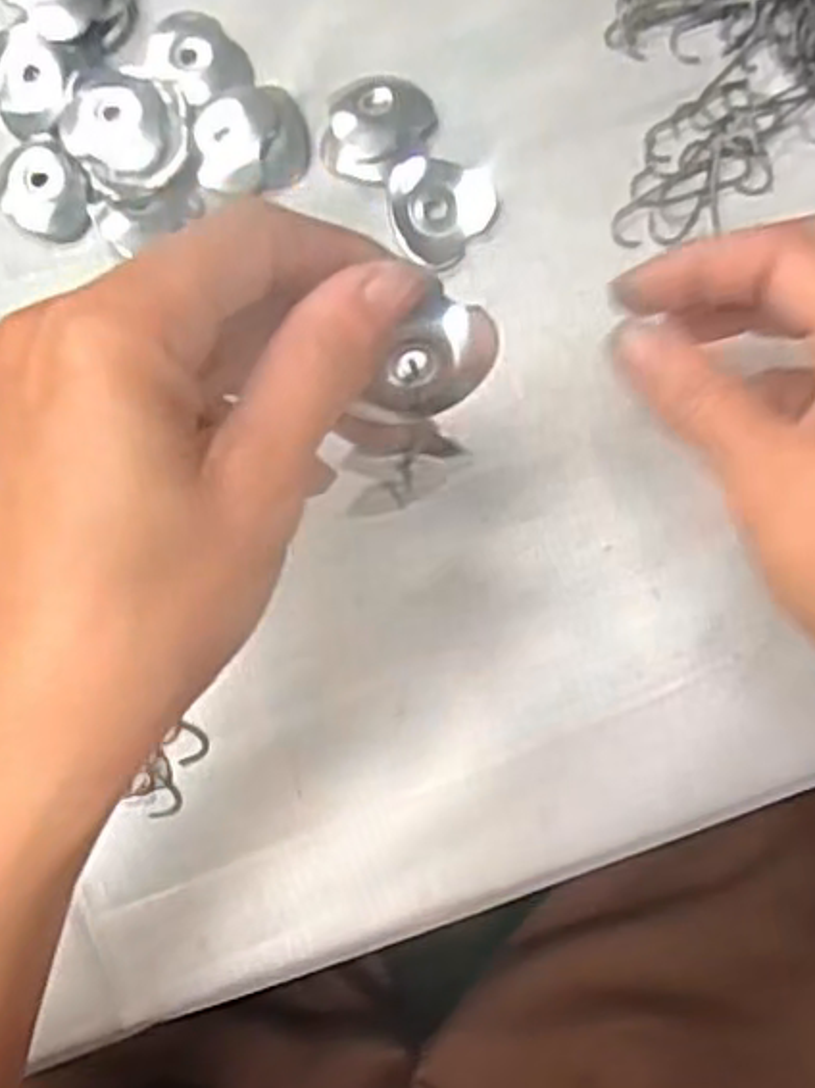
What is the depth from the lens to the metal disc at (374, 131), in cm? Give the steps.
Opposite edges: (325, 131), (437, 131)
Physical size across the view ≈ 3.9 cm
Apparent size = 437 − 325 = 112 px
Focal length ≈ 1120 px
Distance = focal length × physical size / apparent size = 1120 × 3.9 / 112 = 39.0 cm
